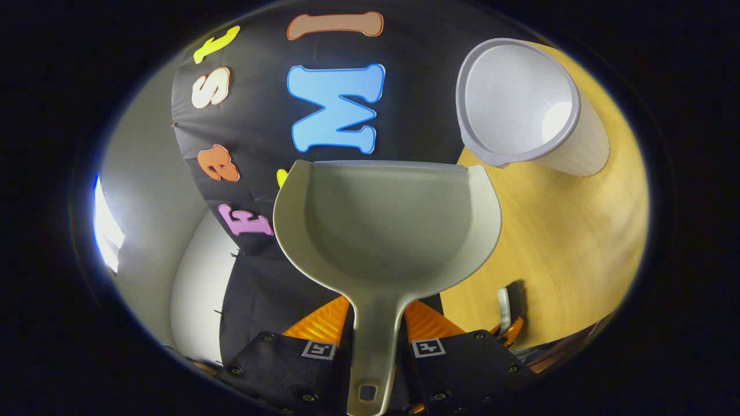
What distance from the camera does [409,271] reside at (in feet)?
0.477

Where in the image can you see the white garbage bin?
(514, 104)

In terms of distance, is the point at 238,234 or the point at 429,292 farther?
the point at 238,234

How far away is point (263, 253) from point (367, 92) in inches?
45.33

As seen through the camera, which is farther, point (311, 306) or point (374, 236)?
point (311, 306)

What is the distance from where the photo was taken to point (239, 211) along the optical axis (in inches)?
29.68

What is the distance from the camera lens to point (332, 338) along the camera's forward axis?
76 millimetres

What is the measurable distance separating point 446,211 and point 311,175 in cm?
14.0

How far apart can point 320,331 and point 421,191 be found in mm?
153

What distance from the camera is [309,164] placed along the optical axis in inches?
7.30

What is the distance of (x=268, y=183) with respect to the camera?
66.8 cm

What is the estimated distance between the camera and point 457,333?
0.073 meters

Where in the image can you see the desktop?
(555, 248)

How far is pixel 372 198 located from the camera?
17.2cm

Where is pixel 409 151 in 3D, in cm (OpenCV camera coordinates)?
(13.7, -25.2, 62.5)

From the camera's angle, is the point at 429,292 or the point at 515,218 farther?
the point at 515,218

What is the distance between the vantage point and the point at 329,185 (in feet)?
0.590

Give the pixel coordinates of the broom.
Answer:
(508, 318)

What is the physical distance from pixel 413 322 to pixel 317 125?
24.44 inches

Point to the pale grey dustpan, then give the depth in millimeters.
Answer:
(387, 225), 164 millimeters

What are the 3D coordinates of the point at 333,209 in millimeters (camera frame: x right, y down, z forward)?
(-35, -3, 172)
